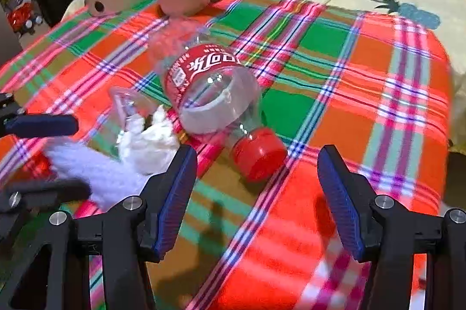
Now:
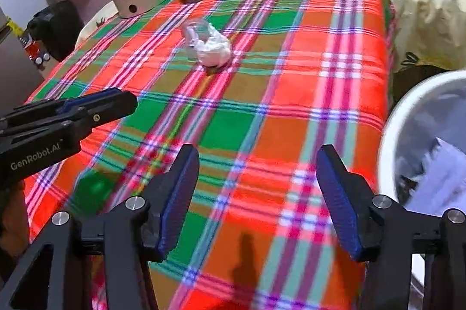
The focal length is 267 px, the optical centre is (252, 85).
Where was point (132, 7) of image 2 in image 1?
[99, 5]
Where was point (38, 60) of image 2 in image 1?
[28, 24]
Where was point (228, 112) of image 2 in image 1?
hidden
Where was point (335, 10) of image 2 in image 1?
[380, 114]
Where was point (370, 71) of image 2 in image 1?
hidden
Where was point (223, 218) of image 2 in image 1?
out of view
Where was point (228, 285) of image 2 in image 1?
out of view
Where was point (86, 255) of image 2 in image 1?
on the gripper
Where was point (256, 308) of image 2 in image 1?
out of view
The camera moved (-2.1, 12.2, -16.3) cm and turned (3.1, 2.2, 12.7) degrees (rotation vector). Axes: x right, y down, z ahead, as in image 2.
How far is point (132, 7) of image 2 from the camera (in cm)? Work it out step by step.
In image 1: (99, 5)
Lens distortion: too large to triangulate
Estimated depth ≈ 53.3 cm
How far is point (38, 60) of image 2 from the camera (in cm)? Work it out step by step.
In image 1: (28, 24)
Lens distortion: too large to triangulate
Estimated depth ≈ 98.2 cm
